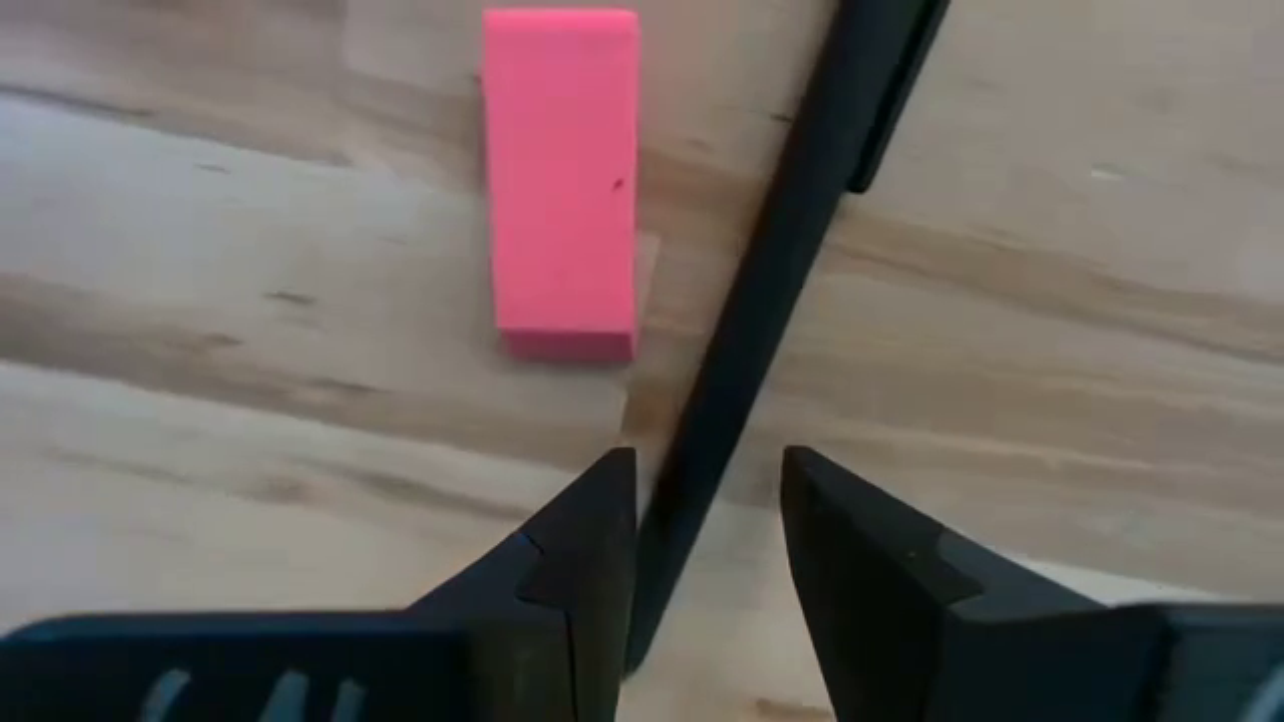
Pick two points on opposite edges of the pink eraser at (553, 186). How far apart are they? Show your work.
Real span: about 2.1 cm
Edge pixels: (488, 186), (634, 186)
Span in the image = 634 - 488 = 146 px
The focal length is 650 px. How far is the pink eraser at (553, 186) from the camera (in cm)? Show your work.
Depth = focal length * real span / span in the image = 650 * 2.1 / 146 = 9.3 cm
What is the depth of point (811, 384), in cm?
10.7
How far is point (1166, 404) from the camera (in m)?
0.108
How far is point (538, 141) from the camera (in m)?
0.089
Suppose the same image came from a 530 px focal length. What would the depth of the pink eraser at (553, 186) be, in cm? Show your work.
Depth = focal length * real span / span in the image = 530 * 2.1 / 146 = 7.6 cm
